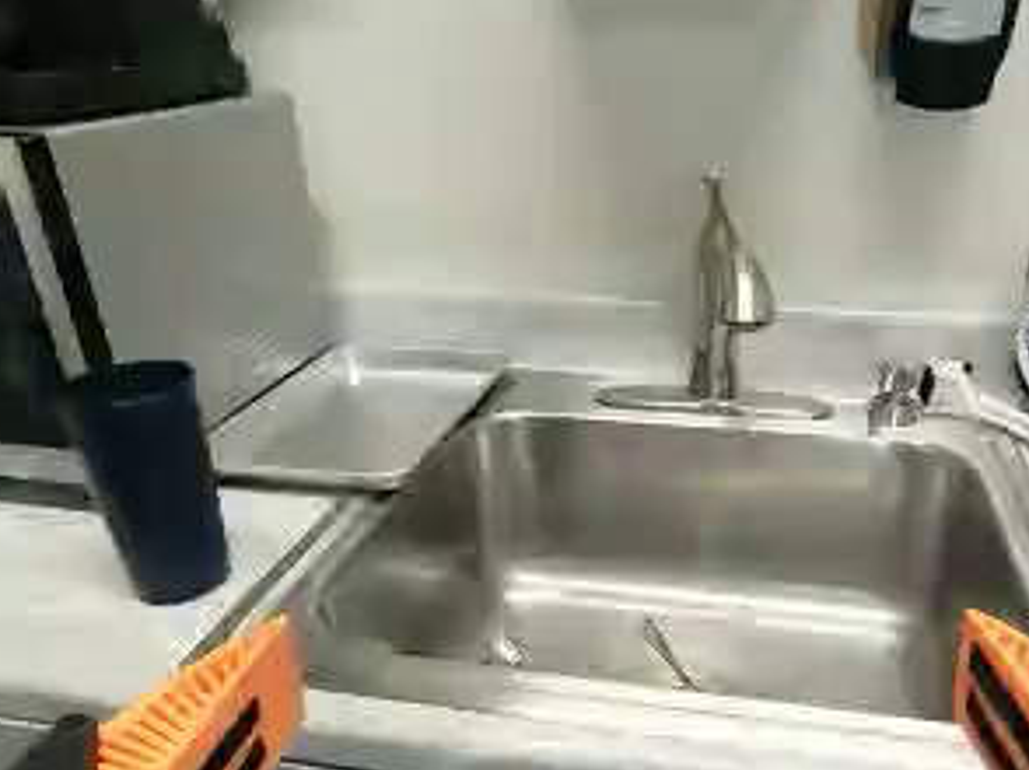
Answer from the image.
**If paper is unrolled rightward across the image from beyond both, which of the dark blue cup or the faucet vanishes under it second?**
the faucet

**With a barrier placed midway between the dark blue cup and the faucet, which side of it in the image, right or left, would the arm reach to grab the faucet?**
right

